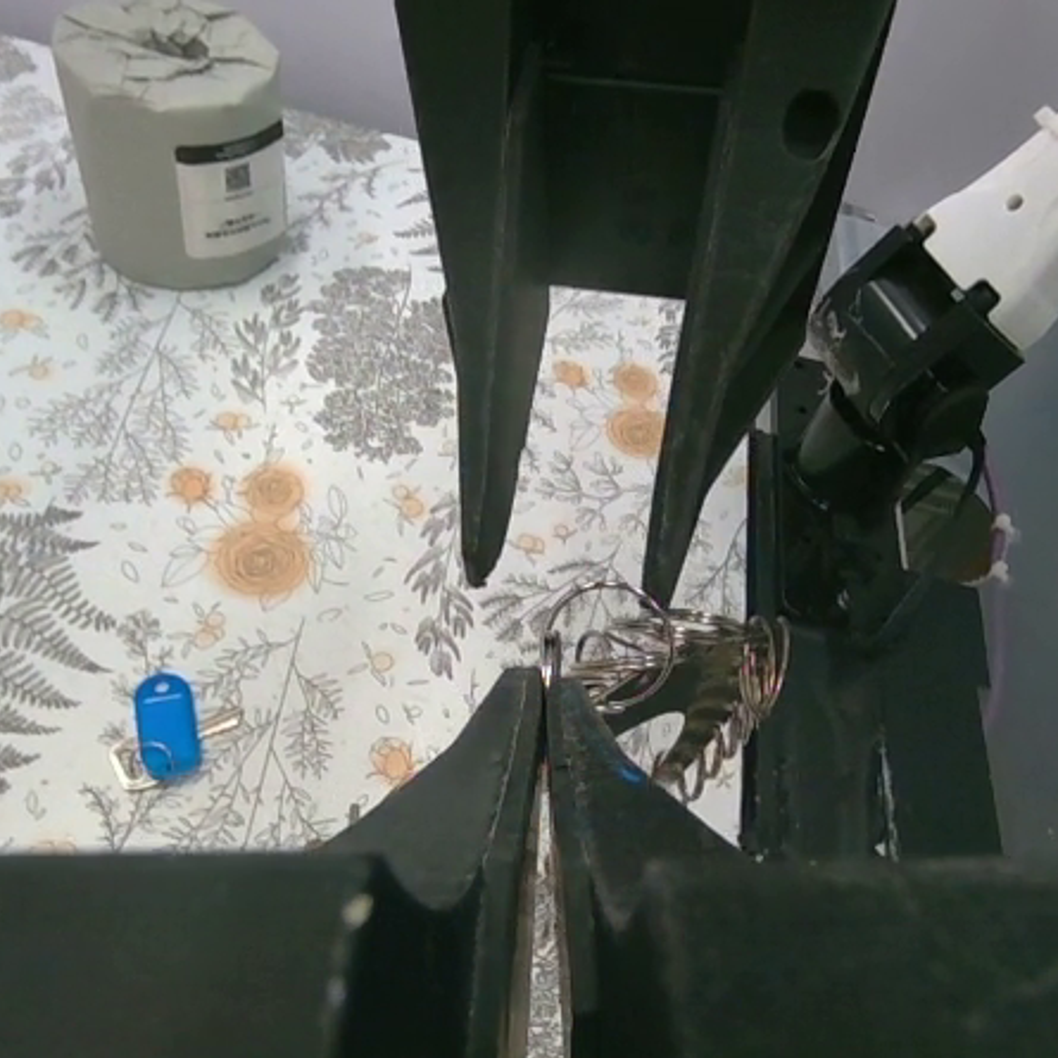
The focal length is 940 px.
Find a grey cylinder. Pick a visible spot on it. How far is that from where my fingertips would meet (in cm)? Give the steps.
Where the fingertips would meet: at (543, 692), depth ≈ 14.9 cm
Grey cylinder: at (172, 82), depth ≈ 44.5 cm
Forward = object depth − fingertip depth = 44.5 − 14.9 = 29.6 cm
Right of the fingertips ≈ -18.2 cm
Down from the fingertips ≈ -25.8 cm
Total distance = √(forward² + right² + down²) = √(29.6² + (-18.2)² + (-25.8)²) = 43.3 cm
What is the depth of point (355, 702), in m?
0.402
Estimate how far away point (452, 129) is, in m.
0.147
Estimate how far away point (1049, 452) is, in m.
0.595
